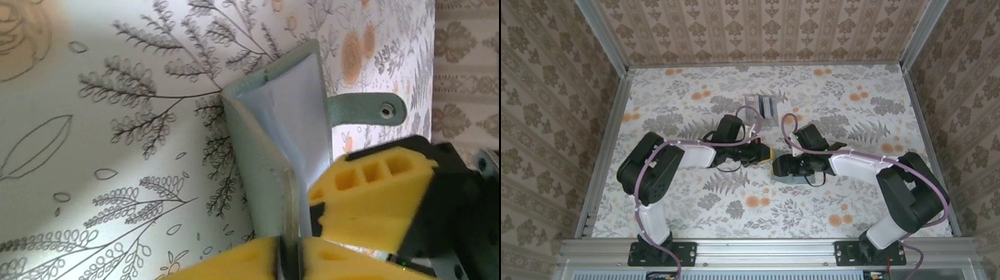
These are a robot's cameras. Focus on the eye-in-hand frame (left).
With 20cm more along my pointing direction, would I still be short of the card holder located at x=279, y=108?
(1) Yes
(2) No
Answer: 2
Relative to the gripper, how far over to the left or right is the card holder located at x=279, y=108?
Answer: left: 0.3cm
